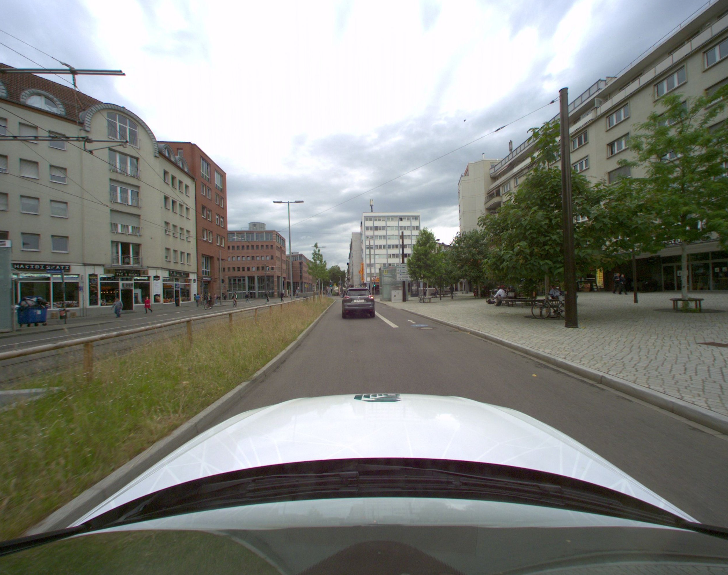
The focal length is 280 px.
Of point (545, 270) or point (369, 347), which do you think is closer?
point (369, 347)

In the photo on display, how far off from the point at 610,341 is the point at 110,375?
9.96 m

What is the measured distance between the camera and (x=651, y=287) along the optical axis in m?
22.6

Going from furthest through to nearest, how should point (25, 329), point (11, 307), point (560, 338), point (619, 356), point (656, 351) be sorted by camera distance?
point (25, 329) > point (11, 307) > point (560, 338) > point (656, 351) > point (619, 356)

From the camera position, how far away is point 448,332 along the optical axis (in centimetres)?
960

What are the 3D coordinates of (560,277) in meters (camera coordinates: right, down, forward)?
(7.05, -0.36, 9.78)

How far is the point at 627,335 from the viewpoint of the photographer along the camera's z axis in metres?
7.57

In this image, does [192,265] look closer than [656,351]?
No

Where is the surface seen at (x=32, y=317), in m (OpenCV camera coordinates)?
(-20.64, 1.86, 18.33)

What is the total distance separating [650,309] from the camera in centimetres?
1249

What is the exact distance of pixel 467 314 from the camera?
14276 millimetres

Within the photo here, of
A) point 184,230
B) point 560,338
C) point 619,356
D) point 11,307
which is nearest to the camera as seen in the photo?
point 619,356

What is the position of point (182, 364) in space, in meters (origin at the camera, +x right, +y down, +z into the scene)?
(-3.35, 1.41, 5.33)

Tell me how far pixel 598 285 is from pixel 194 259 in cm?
4810

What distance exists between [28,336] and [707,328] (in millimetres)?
26270

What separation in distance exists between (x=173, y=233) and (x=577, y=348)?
4018 cm

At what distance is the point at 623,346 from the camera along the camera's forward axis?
6.24 m

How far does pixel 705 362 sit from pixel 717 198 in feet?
34.3

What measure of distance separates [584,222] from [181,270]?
130 feet

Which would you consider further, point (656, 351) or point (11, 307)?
point (11, 307)

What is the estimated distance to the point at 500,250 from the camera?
39.0ft

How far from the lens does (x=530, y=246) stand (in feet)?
35.4

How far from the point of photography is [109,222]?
27568mm
